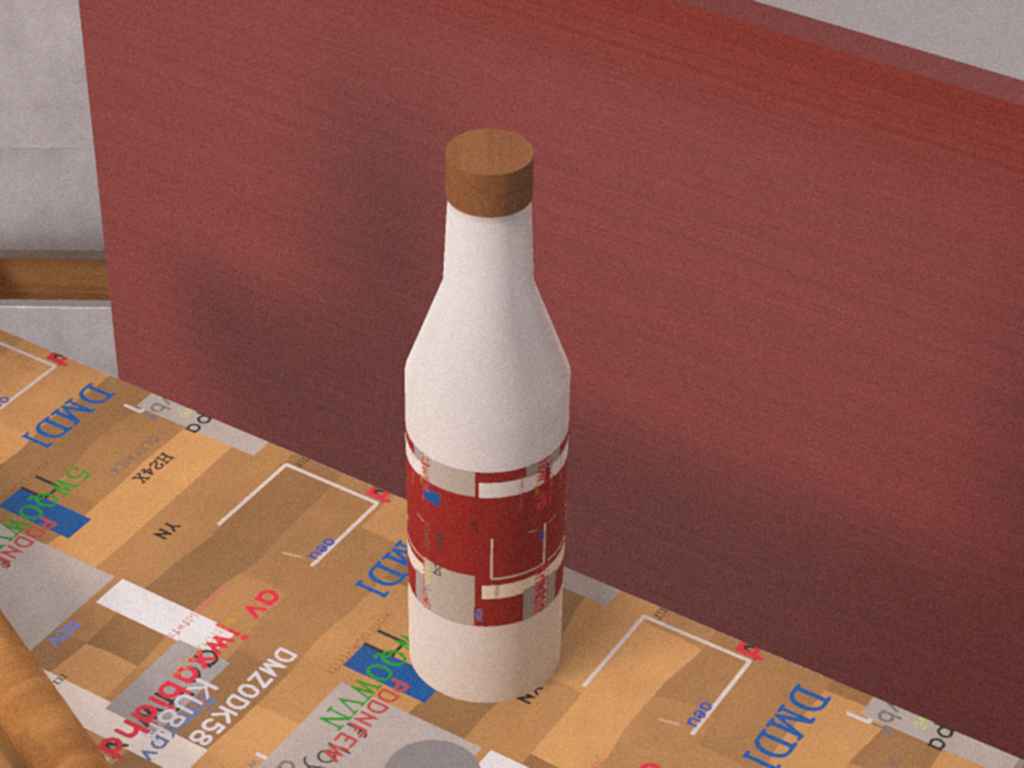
Depth reading at the bottle near (486,442)?
Options: 0.52 metres | 0.86 metres | 1.40 metres
Answer:
0.86 metres
Compute the depth of the spot at (390,447) in camera coordinates.
Options: 2.18 metres | 0.84 metres | 0.52 metres | 1.35 metres
Answer:
1.35 metres
Depth to the spot at (528,503), please.
Options: 0.25 metres | 0.88 metres | 0.47 metres
Answer:
0.88 metres
between the spot at (546,514) and the spot at (264,33) which is further from camera
Options: the spot at (546,514) | the spot at (264,33)
Answer:
the spot at (264,33)
I need to know: is the spot at (238,148) over 1.9 metres from the camera?
Options: Yes | No
Answer:
No
distance from the spot at (546,514) to the bottle near (486,442)?
Options: 0.05 metres | 0.07 metres
Answer:
0.05 metres
Estimate how far from the lens the spot at (573,557) is.
Options: 0.62 metres | 1.32 metres
Answer:
1.32 metres
